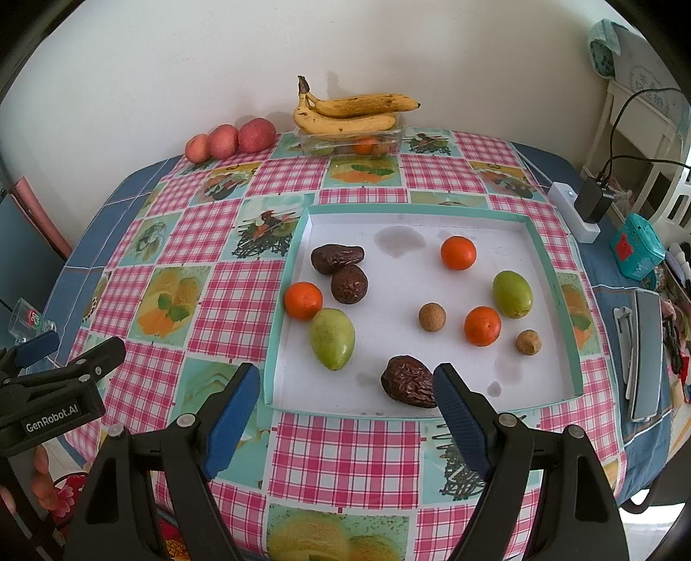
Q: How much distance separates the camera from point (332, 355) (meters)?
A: 0.206 meters.
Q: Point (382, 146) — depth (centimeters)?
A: 38.0 centimeters, roughly.
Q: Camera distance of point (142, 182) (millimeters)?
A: 504 millimeters, roughly.
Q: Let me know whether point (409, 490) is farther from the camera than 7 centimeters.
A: Yes
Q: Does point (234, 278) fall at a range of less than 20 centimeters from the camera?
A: No
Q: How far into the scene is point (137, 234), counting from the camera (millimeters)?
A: Somewhere near 379 millimeters.
